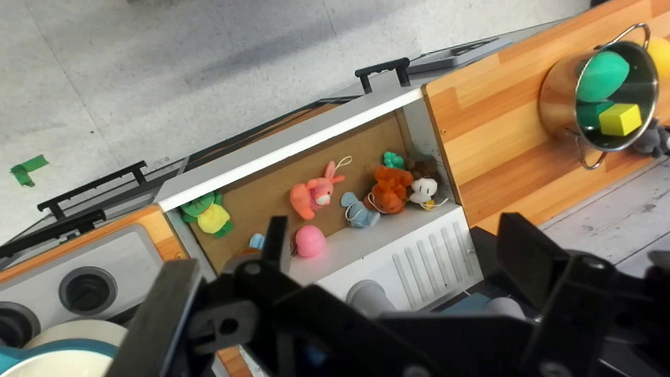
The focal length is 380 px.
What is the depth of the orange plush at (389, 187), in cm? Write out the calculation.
Actual size ~ 6.1 cm
Edge pixels: (382, 212), (395, 168)
Size in pixels = sqrt((395 - 382)**2 + (212 - 168)**2) = 46 px
Depth = focal length * actual size / size in pixels = 380 * 6.1 / 46 = 50.4 cm
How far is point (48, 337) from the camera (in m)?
0.33
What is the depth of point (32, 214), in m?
0.87
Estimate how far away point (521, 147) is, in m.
0.49
